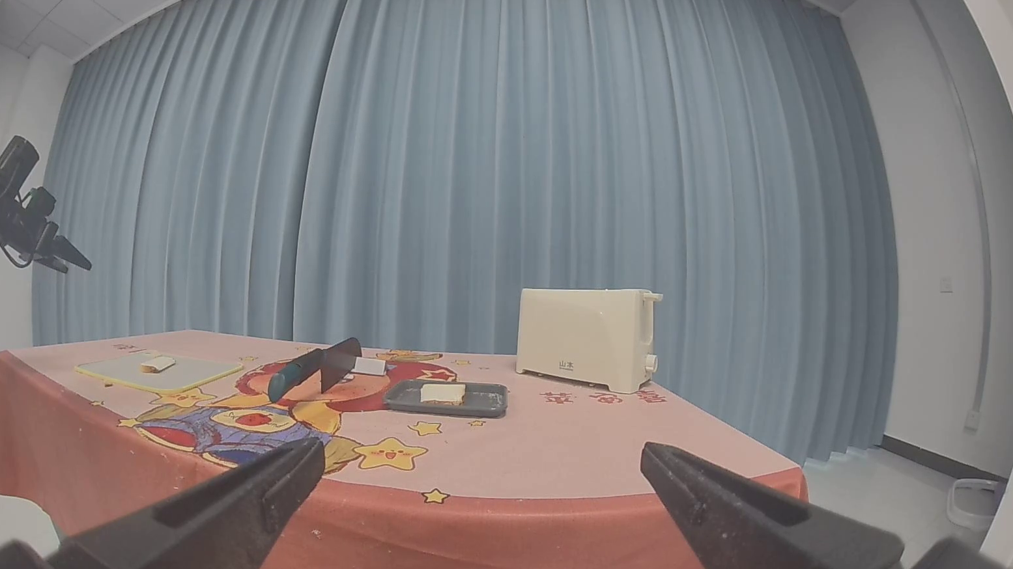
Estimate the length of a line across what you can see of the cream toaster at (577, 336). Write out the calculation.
True span: about 23.4 cm
Edge pixels: (518, 333), (653, 342)
Span in pixels = sqrt((653 - 518)^2 + (342 - 333)^2) = 135 px
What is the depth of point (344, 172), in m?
1.336
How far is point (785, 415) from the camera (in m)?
1.252
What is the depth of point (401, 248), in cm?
130.0
